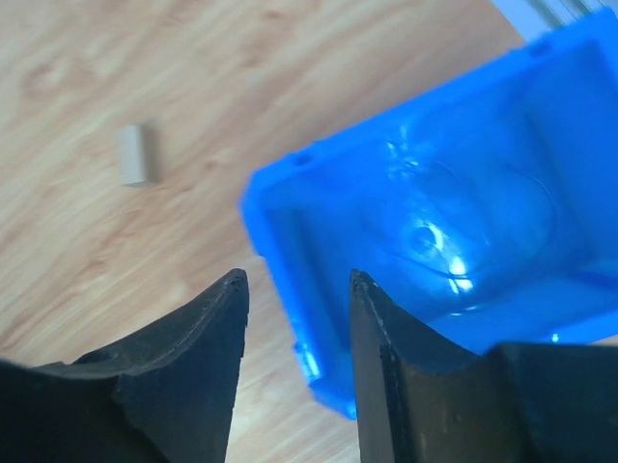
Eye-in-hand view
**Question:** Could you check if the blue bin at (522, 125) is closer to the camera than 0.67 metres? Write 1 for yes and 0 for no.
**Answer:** 1

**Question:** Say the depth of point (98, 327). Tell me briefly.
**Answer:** I'd say 0.387 metres.

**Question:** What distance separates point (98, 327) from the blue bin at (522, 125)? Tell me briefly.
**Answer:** Just about 0.403 metres.

